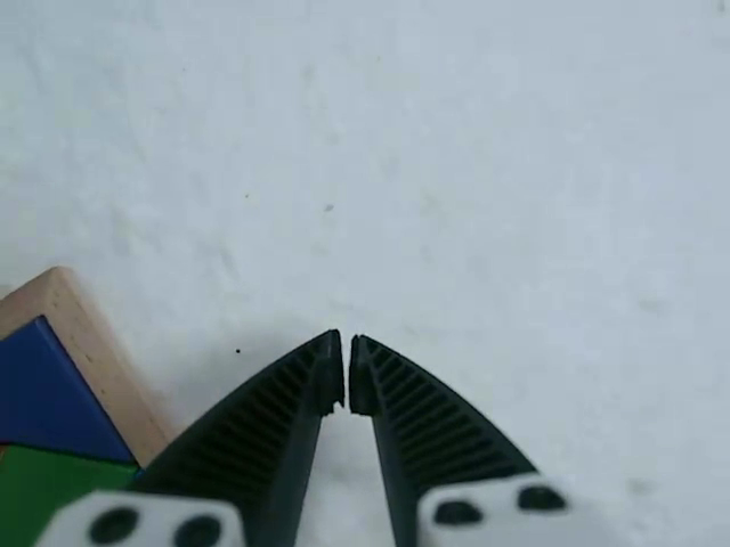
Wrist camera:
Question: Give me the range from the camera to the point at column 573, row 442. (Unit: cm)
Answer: 14.9 cm.

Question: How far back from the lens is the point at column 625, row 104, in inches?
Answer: 6.1 in.

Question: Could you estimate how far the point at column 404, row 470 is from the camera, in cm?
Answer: 8.5 cm.

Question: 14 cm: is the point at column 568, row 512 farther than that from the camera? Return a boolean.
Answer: False

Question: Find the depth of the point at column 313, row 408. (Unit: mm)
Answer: 109 mm.

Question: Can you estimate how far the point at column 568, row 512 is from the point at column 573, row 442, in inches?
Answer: 3.3 in.

